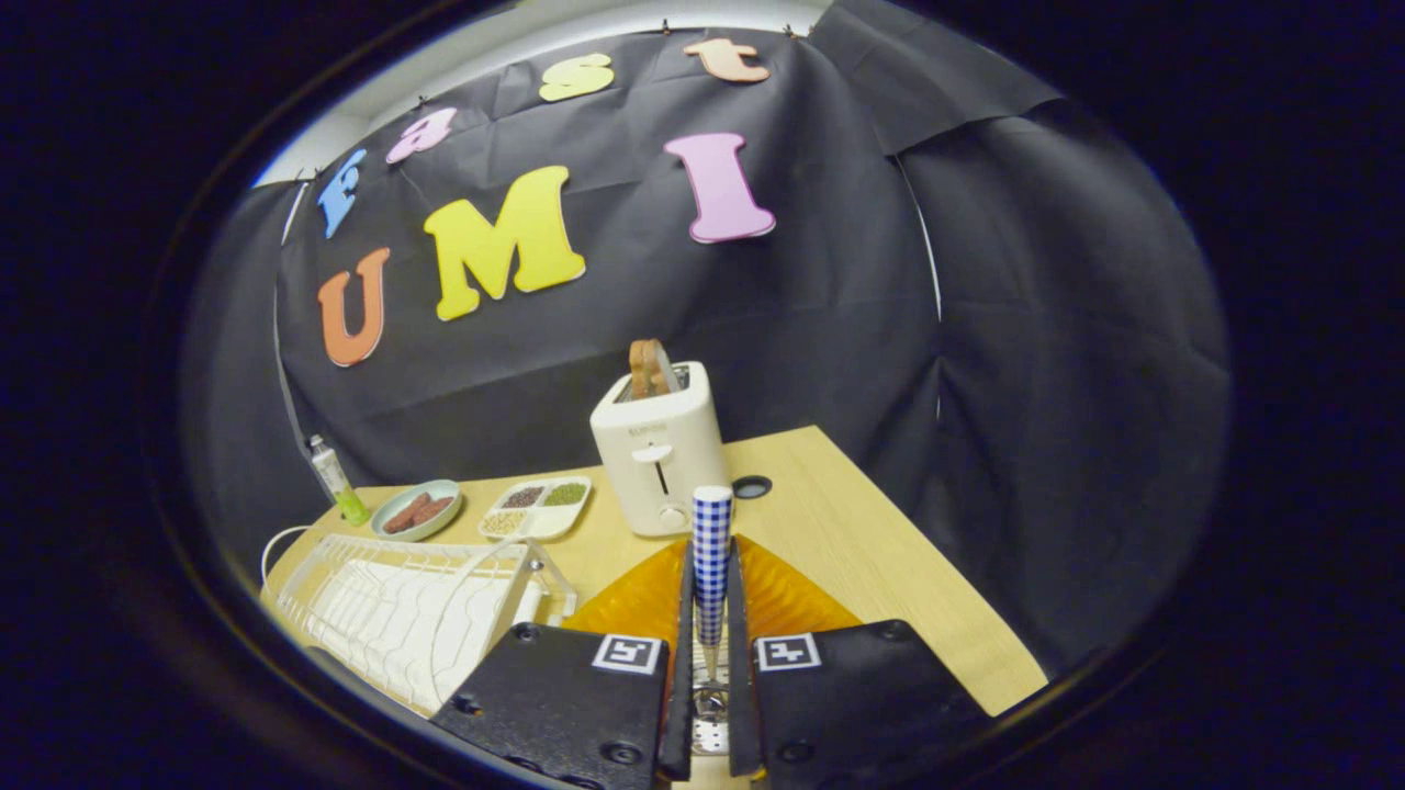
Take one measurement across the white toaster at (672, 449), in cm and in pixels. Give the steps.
Physical size ~ 11.6 cm
Opposite edges: (605, 466), (720, 438)
Size in pixels = sqrt((720 - 605)**2 + (466 - 438)**2) = 118 px
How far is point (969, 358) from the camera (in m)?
0.574
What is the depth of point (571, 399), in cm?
63.1
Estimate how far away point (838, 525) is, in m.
0.318
